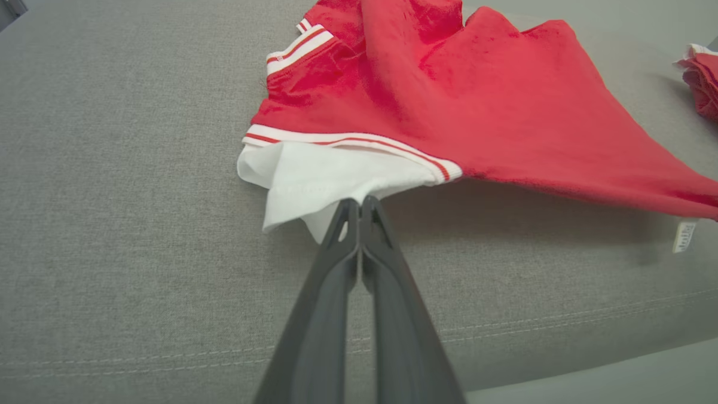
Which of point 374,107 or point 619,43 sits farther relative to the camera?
point 619,43

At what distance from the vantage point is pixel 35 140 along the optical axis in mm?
200

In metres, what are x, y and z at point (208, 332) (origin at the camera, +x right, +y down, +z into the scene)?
(-0.090, 0.079, 0.174)

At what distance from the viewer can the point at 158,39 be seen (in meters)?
0.279

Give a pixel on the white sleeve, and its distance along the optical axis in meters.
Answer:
(321, 180), 0.146 meters

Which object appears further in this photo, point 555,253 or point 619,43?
point 619,43

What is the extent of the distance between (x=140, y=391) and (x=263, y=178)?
141 mm

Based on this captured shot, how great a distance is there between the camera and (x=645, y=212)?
0.867 ft

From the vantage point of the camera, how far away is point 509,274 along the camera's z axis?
221mm

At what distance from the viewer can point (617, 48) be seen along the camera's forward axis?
0.452 meters

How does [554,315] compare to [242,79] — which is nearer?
[554,315]

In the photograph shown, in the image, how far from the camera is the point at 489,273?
219 mm

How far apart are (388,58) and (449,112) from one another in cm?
7.2

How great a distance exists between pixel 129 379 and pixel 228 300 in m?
0.066

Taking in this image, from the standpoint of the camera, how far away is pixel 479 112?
27.2 cm

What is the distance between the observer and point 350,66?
264 mm

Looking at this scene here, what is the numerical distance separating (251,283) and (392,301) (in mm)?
142

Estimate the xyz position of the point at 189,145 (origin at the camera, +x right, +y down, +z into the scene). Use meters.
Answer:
(-0.130, -0.043, 0.216)
